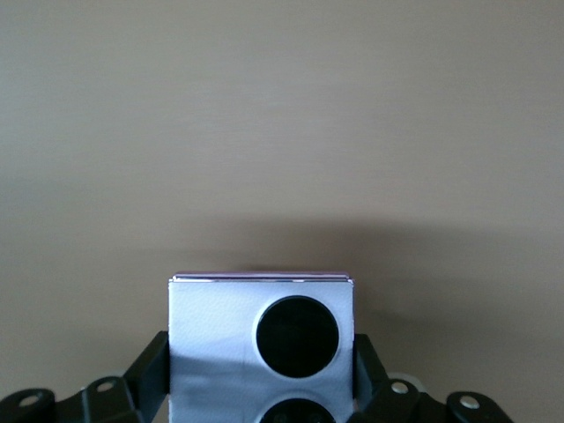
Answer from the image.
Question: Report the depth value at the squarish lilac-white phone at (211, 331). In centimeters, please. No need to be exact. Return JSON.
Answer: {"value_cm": 13}

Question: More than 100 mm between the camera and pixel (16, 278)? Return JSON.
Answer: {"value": true}

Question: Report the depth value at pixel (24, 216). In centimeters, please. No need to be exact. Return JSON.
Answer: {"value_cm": 22}

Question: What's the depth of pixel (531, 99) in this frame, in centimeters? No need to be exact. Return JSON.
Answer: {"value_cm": 19}

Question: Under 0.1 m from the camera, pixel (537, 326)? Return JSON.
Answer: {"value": false}

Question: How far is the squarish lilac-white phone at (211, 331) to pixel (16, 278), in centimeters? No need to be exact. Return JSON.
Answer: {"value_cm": 18}

